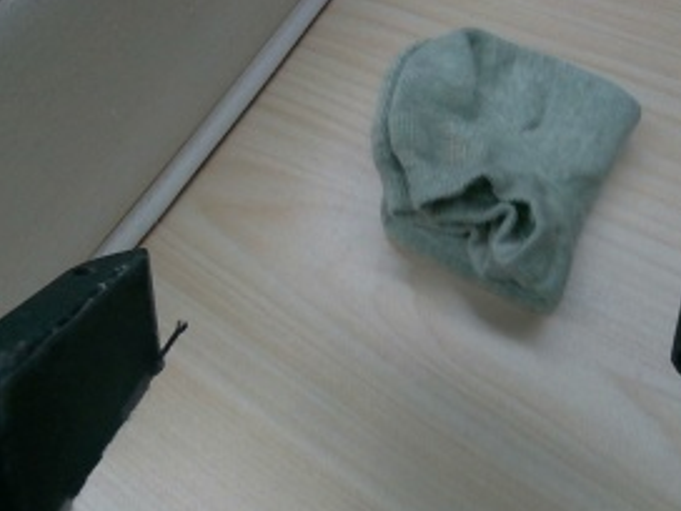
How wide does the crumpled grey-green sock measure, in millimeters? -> 77 mm.
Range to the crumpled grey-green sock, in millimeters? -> 161 mm.
